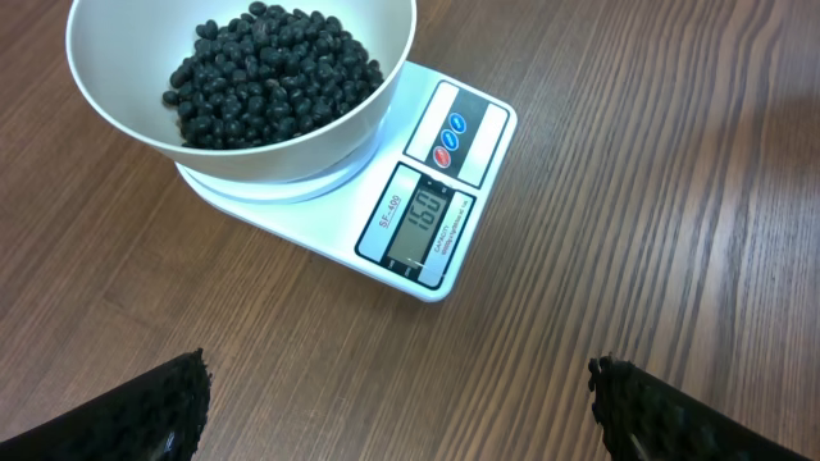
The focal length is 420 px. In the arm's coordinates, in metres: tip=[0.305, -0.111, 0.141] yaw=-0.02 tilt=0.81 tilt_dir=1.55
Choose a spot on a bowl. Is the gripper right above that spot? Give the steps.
Bowl: at (130, 36)
Where the gripper would land: (409, 382)
Offset right in the picture ≈ -0.158 m
Offset up in the picture ≈ 0.179 m
Picture right, in the arm's axes = (cos(yaw), sin(yaw)) = (cos(-0.02), sin(-0.02)) = (1.000, -0.020)
Picture up, in the arm's axes = (-sin(yaw), cos(yaw)) = (0.020, 1.000)
Move = offset right × picture right + offset up × picture up = -0.158 × (1.000, -0.020) + 0.179 × (0.020, 1.000) = (-0.154, 0.182) m
Target = tip + move = (0.305, -0.111) + (-0.154, 0.182) = (0.151, 0.071) m
Distance to move = √((-0.154)² + 0.182²) = 0.238 m
Lined up (within 0.02 m)? 0.238 ≥ 0.02, so no
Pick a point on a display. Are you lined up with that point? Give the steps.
Display: at (428, 205)
Where the gripper would land: (409, 382)
Offset right in the picture ≈ 0.011 m
Offset up in the picture ≈ 0.105 m
Picture right, in the arm's axes = (cos(yaw), sin(yaw)) = (cos(-0.02), sin(-0.02)) = (1.000, -0.020)
Picture up, in the arm's axes = (-sin(yaw), cos(yaw)) = (0.020, 1.000)
Move = offset right × picture right + offset up × picture up = 0.011 × (1.000, -0.020) + 0.105 × (0.020, 1.000) = (0.013, 0.105) m
Target = tip + move = (0.305, -0.111) + (0.013, 0.105) = (0.318, -0.006) m
Distance to move = √(0.013² + 0.105²) = 0.106 m
Lined up (within 0.02 m)? 0.106 ≥ 0.02, so no
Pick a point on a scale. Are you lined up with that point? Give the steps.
Scale: at (386, 213)
Where the gripper would land: (409, 382)
Offset right in the picture ≈ -0.016 m
Offset up in the picture ≈ 0.098 m
Picture right, in the arm's axes = (cos(yaw), sin(yaw)) = (cos(-0.02), sin(-0.02)) = (1.000, -0.020)
Picture up, in the arm's axes = (-sin(yaw), cos(yaw)) = (0.020, 1.000)
Move = offset right × picture right + offset up × picture up = -0.016 × (1.000, -0.020) + 0.098 × (0.020, 1.000) = (-0.014, 0.098) m
Target = tip + move = (0.305, -0.111) + (-0.014, 0.098) = (0.291, -0.013) m
Distance to move = √((-0.014)² + 0.098²) = 0.099 m
Lined up (within 0.02 m)? 0.099 ≥ 0.02, so no
